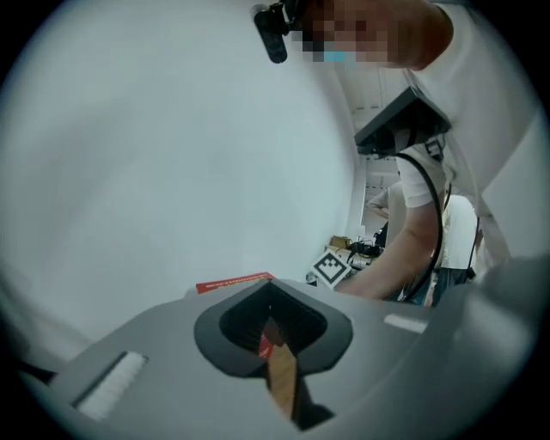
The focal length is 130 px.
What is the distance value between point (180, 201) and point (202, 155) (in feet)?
0.511

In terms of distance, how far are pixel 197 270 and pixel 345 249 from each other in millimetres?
1375

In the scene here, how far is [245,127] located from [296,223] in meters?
0.594

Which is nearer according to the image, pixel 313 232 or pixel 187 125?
pixel 187 125

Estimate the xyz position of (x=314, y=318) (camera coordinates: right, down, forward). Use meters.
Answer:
(0.023, 0.056, 0.062)

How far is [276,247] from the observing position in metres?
0.695

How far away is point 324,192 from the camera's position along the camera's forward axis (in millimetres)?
1131

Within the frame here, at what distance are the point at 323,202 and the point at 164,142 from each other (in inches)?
45.51

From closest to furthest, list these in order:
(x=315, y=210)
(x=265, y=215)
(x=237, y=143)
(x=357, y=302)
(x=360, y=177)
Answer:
1. (x=357, y=302)
2. (x=237, y=143)
3. (x=265, y=215)
4. (x=315, y=210)
5. (x=360, y=177)

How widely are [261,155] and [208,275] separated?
1.695 ft

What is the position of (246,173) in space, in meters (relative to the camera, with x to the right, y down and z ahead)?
(-0.111, -0.180, 0.483)

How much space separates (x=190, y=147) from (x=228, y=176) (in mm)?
155

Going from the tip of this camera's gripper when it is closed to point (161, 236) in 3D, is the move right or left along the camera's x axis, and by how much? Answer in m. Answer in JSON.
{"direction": "left", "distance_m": 0.315}

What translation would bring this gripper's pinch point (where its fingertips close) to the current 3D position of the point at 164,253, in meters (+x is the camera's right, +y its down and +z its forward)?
(-0.314, 0.040, 0.181)

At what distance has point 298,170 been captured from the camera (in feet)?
2.491

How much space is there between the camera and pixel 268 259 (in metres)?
0.656

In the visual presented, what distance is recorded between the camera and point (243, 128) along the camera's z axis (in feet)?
1.430

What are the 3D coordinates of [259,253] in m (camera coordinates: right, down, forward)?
(-0.071, 0.165, 0.601)

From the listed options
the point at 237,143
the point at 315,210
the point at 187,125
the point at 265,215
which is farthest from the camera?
the point at 315,210

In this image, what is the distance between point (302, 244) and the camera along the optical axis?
3.079ft

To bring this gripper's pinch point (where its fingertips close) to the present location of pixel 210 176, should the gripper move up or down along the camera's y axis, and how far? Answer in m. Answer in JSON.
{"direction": "up", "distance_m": 0.190}

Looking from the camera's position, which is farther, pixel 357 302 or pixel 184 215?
pixel 184 215

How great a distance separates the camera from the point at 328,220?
4.389 feet

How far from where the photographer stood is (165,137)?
0.253m

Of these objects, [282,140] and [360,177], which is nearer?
[282,140]

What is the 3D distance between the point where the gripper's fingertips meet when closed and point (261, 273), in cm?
54.3

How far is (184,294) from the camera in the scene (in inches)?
13.14
